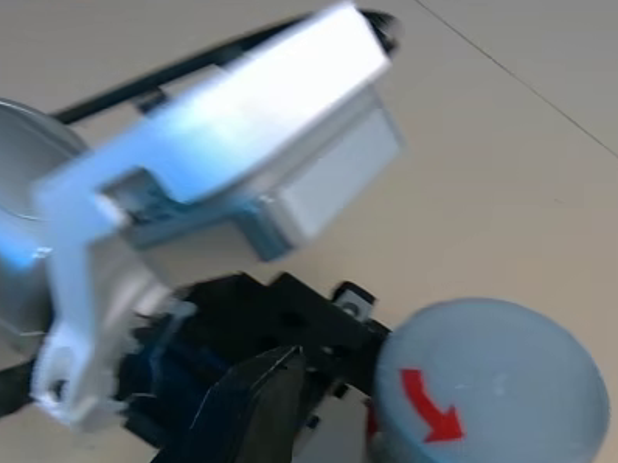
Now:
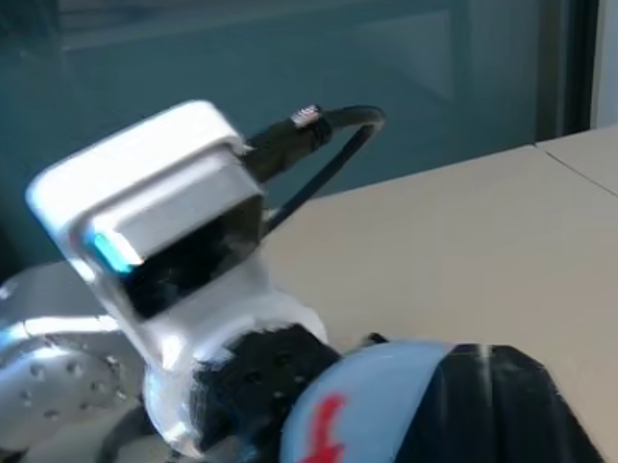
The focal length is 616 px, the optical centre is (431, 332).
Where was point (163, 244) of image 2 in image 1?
moved
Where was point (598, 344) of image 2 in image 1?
[459, 210]
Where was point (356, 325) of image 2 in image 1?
hidden
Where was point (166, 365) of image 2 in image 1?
moved
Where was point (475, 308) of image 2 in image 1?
hidden
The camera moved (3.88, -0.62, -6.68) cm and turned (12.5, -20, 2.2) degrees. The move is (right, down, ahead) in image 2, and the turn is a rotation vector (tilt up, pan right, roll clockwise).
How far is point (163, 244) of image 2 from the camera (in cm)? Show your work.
In image 1: it moved, so can't triangulate
Depth by eye ~ 15.7 cm
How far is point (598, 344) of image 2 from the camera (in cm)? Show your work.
In image 1: (459, 210)
Lens distortion: small
With the camera's turn undone = (459, 210) rotated by (-12.5, 20, -2.2) degrees = (683, 338)
Disparity in x = 683 - 598 = 85 px
Pixels from centre = 683 - 431 = 252 px
Depth = (focal length * move right - pixels from centre * move ahead) / disparity = (616 * 3.88 - 252 * (-6.68)) / 85 = (2390.08 - (-1683.36)) / 85 = 4073.44 / 85 = 47.9 cm
